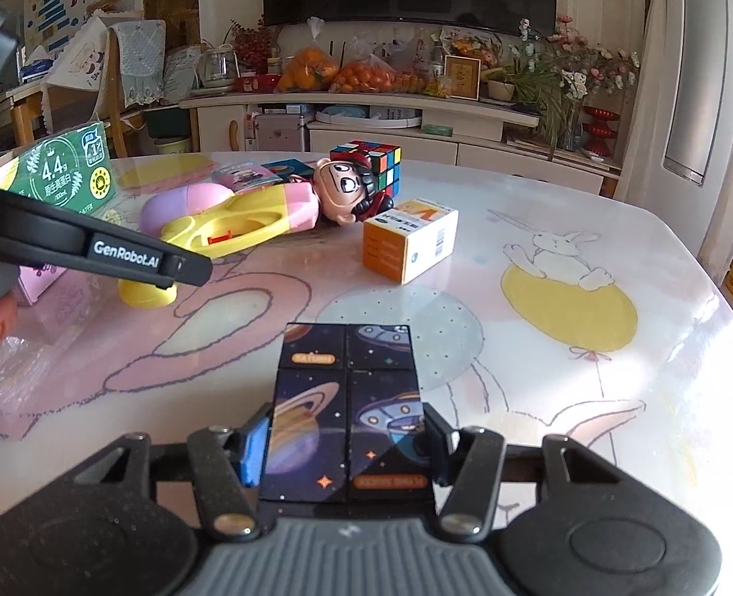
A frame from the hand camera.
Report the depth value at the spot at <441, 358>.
19.0 cm
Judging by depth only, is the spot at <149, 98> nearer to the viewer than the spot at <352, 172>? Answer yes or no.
No
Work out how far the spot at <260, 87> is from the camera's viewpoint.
125.4 cm
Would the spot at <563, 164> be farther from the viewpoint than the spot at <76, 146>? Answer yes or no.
Yes
